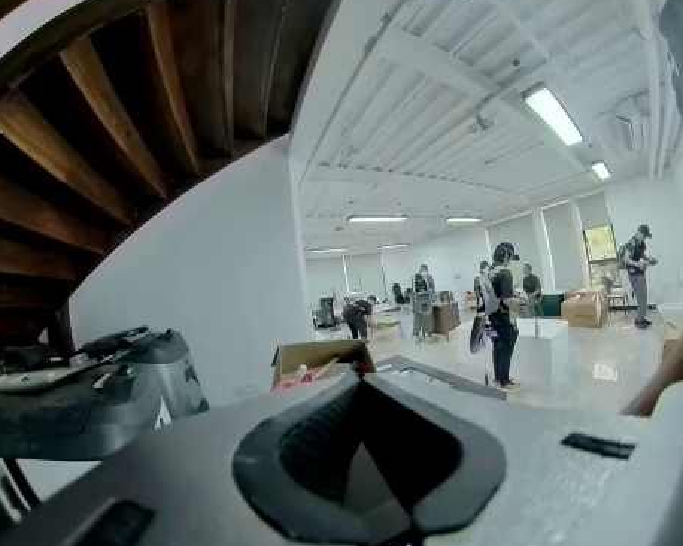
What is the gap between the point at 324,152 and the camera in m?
2.272

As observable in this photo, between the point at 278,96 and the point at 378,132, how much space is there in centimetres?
106.6

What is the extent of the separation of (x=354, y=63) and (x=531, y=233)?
17.407ft

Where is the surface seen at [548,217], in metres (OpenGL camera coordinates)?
(4.722, 1.260, -3.914)

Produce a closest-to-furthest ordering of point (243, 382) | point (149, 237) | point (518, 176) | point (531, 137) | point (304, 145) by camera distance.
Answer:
point (149, 237)
point (243, 382)
point (304, 145)
point (531, 137)
point (518, 176)

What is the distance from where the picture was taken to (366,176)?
109.02 inches

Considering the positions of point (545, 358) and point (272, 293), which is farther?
point (545, 358)

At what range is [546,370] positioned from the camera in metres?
2.089

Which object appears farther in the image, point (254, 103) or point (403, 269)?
point (403, 269)

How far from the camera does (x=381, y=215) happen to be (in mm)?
3995

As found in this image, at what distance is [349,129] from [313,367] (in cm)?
203.7

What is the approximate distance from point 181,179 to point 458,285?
5150 mm

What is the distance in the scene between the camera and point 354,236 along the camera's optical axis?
4.684m

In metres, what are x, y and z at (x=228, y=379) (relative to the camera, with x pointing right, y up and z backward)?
(-0.825, -0.780, -1.485)

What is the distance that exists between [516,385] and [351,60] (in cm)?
364.5

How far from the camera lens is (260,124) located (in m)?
1.395

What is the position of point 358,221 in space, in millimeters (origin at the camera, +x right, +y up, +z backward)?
(322, 983, -4200)

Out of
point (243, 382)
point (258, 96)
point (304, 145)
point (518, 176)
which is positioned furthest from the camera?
point (518, 176)

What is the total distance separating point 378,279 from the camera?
16.905 feet

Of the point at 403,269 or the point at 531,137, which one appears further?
the point at 403,269

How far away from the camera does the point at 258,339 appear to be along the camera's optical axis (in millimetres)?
1599

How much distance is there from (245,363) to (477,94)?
2615 mm

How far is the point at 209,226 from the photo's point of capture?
4.866ft
